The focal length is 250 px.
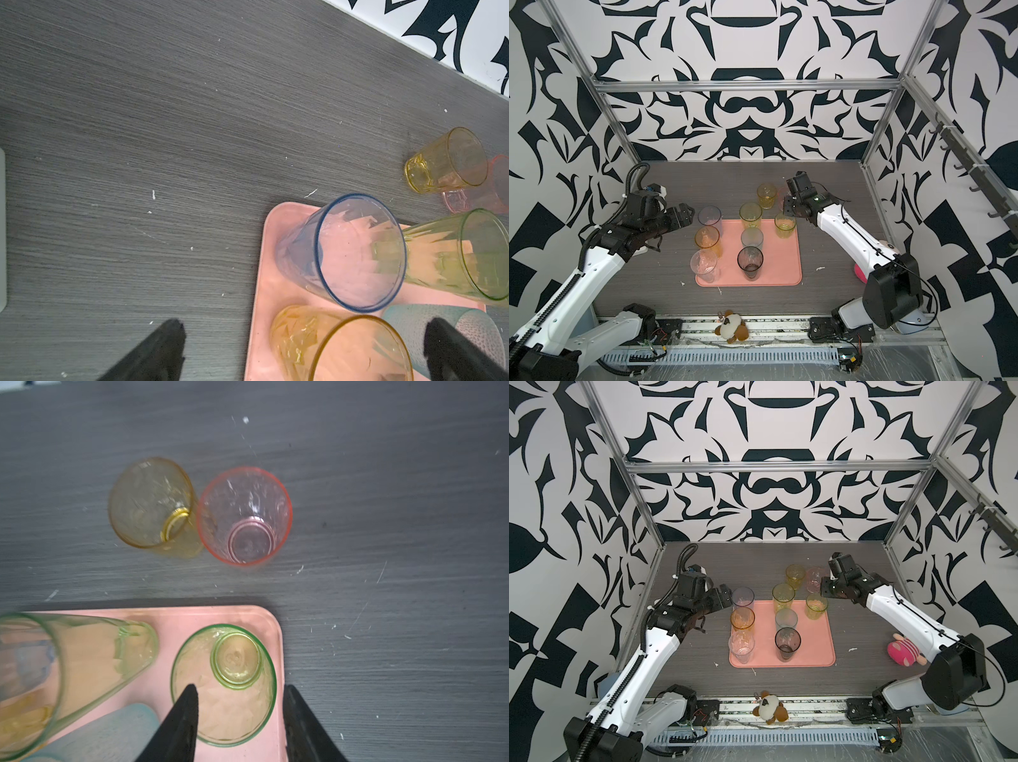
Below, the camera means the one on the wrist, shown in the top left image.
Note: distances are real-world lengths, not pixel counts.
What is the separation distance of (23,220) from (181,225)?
0.13 m

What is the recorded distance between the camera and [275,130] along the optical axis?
0.35 meters

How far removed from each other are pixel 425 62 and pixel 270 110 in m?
0.37

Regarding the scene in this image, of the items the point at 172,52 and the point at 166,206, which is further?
the point at 172,52

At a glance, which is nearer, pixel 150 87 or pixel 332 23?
pixel 150 87

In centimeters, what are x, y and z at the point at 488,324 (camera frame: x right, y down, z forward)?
(24.1, 13.0, 21.9)

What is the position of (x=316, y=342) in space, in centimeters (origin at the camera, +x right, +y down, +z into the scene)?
(4.3, 9.7, 16.7)

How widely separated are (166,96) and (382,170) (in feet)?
1.05

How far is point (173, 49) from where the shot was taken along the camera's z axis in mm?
342

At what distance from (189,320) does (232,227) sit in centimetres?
9.8

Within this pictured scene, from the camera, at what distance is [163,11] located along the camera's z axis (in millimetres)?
351

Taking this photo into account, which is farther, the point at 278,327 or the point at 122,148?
the point at 122,148

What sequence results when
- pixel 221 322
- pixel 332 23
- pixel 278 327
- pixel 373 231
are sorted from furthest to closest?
pixel 332 23
pixel 221 322
pixel 278 327
pixel 373 231

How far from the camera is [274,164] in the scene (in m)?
0.34

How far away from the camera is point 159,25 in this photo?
344 mm

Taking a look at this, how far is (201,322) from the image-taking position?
27.8 centimetres

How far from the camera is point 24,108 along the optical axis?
0.29 m

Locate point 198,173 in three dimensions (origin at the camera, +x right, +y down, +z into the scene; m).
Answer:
(-0.062, -0.019, 0.313)

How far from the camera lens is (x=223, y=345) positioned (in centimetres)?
27.6

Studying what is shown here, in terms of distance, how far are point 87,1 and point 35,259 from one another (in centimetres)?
26.8

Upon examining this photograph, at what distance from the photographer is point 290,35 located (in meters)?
0.39

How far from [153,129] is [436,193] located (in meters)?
0.44

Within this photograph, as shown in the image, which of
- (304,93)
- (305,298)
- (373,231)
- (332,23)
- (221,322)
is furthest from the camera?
(332,23)
